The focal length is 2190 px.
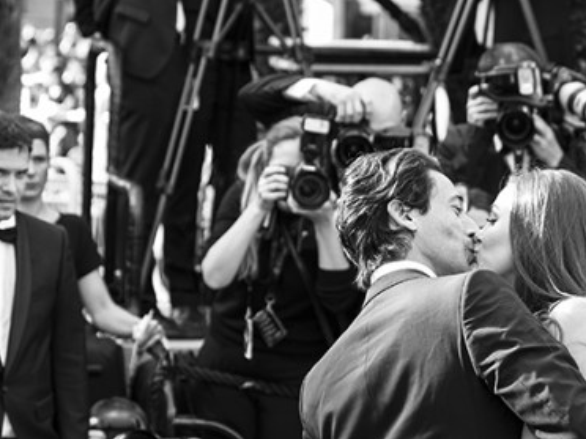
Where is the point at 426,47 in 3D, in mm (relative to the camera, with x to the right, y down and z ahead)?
(549, -709, 9018)

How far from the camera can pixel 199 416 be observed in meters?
6.88

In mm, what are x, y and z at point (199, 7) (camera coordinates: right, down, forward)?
(-357, -812, 8402)

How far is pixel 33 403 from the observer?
5.87m

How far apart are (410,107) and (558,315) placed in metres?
4.65

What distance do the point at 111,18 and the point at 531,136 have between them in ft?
6.96

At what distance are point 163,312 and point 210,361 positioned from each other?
4.98 ft

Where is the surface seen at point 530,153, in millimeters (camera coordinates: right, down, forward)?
(750, -210, 6891)

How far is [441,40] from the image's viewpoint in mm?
8460

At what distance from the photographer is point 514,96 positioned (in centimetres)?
691

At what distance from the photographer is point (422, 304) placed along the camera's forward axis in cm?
419

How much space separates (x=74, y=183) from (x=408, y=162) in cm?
778

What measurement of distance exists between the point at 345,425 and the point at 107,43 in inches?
173

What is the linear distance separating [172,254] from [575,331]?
416 centimetres

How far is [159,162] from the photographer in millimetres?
8316

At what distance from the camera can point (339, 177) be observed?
6.61m

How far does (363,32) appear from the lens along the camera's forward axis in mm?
13939

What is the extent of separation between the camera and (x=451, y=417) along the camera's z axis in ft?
13.6
